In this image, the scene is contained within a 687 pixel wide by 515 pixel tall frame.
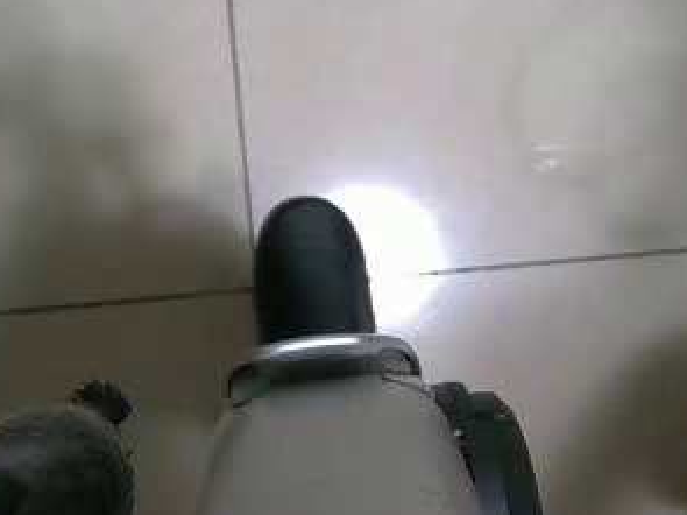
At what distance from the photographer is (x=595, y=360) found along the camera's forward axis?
60.7cm

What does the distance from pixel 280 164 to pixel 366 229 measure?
0.216ft

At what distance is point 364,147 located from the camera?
1.916 feet

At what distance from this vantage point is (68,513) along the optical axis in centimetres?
8.1

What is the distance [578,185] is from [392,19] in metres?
0.153

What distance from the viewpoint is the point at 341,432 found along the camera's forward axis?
20.4 centimetres

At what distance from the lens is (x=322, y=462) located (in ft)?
0.616

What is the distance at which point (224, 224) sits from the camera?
58.1cm

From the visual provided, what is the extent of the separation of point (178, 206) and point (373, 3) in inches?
6.59

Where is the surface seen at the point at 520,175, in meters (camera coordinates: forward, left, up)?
(0.593, -0.110, 0.048)

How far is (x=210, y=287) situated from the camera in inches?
23.02

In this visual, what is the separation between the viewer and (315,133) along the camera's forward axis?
22.86 inches

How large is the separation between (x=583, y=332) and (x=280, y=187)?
213 mm

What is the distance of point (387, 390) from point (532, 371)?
15.39 inches

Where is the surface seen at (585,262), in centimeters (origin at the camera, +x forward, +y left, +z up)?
(60.3, -15.4, -0.5)

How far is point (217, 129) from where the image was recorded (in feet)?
1.887

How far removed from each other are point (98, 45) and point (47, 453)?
0.515m

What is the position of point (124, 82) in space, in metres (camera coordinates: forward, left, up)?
(0.568, 0.127, 0.101)
